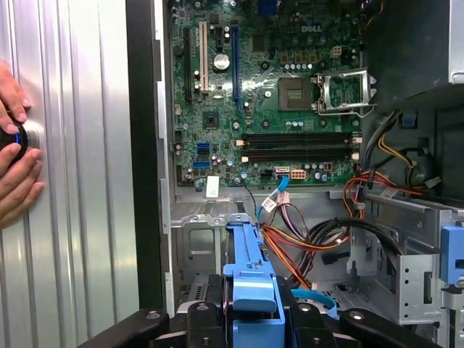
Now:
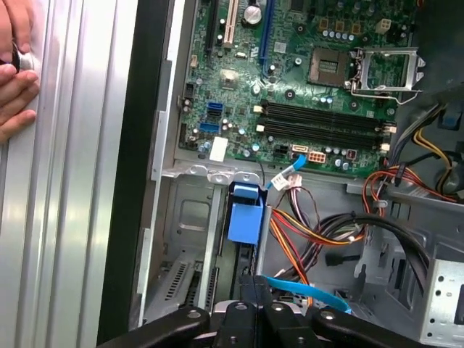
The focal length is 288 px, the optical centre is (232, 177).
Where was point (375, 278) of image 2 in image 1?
[365, 271]
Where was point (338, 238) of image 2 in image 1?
[327, 242]
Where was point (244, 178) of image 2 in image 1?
[237, 218]
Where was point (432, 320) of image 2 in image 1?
[406, 304]
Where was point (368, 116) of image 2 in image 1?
[337, 130]
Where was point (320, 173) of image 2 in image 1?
[304, 186]
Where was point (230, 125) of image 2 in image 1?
[218, 160]
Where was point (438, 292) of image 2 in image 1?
[406, 281]
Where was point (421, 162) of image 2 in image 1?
[390, 161]
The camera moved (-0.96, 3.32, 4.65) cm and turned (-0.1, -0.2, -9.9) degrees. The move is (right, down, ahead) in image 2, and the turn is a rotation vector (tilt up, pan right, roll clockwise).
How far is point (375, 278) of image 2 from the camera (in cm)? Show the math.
Same point in image 1: (365, 271)
Lens distortion: small
Corrected for the turn = (365, 271) rotated by (0.1, 0.2, 9.9) degrees = (348, 292)
Shift in x = 348 - 375 = -27 px
Pixels from centre = 348 - 232 = 116 px
Depth = (focal length * move right - pixels from centre * move ahead) / shift = (288 * (-0.96) - 116 * 4.65) / (-27) = (-276.48 - 539.4) / (-27) = -815.88 / (-27) = 30.2 cm
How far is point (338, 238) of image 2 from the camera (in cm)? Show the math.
Same point in image 1: (327, 242)
Lens distortion: small
Corrected for the turn = (327, 242) rotated by (0.1, 0.2, 9.9) degrees = (316, 257)
Shift in x = 316 - 338 = -22 px
Pixels from centre = 316 - 232 = 84 px
Depth = (focal length * move right - pixels from centre * move ahead) / shift = (288 * (-0.96) - 84 * 4.65) / (-22) = (-276.48 - 390.6) / (-22) = -667.08 / (-22) = 30.3 cm
